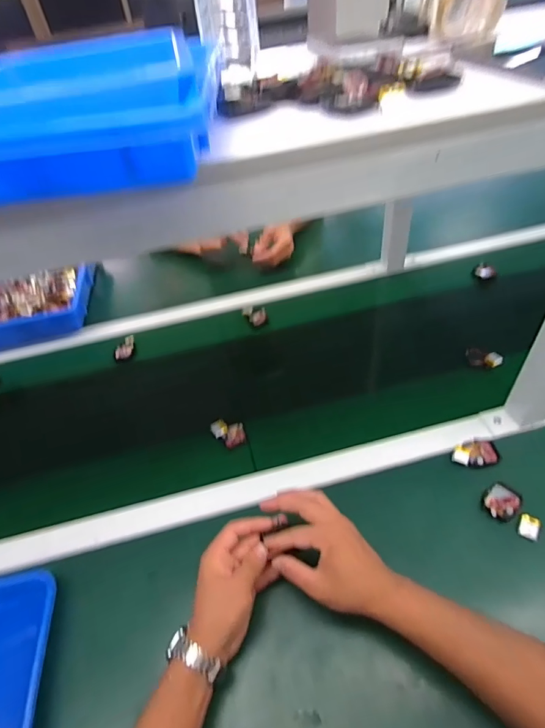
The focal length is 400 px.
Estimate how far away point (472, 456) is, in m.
0.547
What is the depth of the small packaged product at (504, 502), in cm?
50.7
